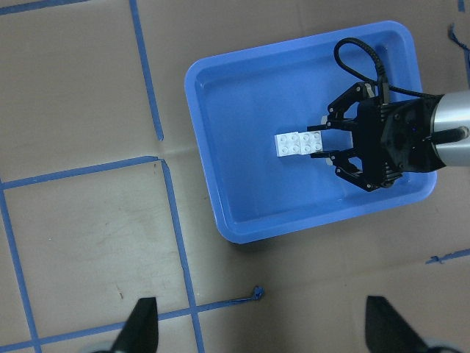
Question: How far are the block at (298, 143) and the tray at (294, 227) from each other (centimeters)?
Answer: 12.2 centimeters

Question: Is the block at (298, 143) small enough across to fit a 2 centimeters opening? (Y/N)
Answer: N

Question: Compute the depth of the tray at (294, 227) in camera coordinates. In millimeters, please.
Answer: 496 millimeters

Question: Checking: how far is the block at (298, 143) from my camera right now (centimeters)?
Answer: 49.7 centimeters

